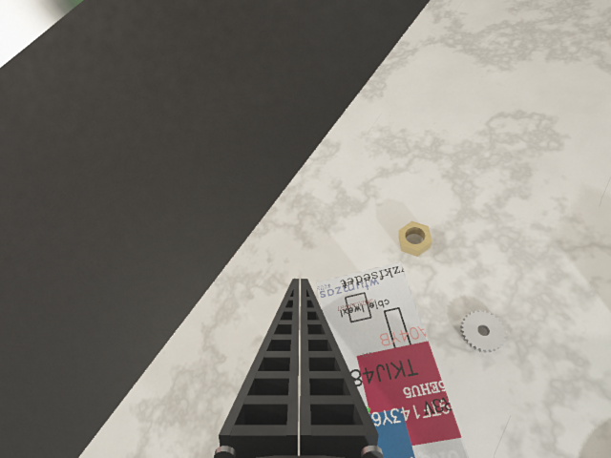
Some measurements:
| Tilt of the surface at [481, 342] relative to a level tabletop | 0 deg |
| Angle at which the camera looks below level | 59 deg |
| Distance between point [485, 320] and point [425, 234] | 10 centimetres |
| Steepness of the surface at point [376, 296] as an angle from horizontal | 0 deg |
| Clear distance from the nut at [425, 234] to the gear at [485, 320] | 8 centimetres |
